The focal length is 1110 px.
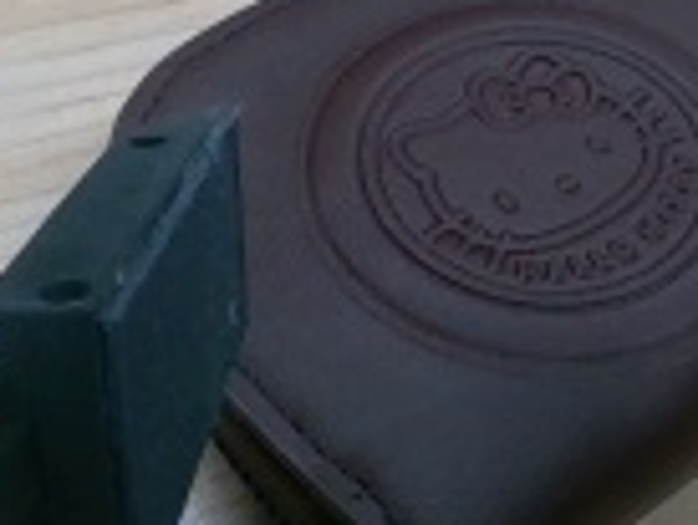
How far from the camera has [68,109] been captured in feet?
0.600

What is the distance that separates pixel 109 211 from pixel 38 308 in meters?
0.013

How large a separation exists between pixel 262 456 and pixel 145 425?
0.163ft

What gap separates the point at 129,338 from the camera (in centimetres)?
7.5

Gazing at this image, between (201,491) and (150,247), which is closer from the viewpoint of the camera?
(150,247)

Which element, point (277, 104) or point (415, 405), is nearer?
point (415, 405)

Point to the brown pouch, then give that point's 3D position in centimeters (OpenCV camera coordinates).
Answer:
(517, 226), at (2.1, -0.5, 13.8)

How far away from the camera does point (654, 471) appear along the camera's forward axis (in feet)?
0.422

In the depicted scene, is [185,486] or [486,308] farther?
[486,308]

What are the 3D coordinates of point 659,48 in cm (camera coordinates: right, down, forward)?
(4.5, -3.1, 15.5)

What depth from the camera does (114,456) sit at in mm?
74

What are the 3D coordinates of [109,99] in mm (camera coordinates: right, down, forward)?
(-39, -27, 184)

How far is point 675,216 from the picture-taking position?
5.47 inches

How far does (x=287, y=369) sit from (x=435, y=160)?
3.5 centimetres

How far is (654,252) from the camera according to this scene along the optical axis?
136 millimetres

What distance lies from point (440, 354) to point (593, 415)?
19 millimetres

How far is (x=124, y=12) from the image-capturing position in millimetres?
197

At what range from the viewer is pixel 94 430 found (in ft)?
0.241
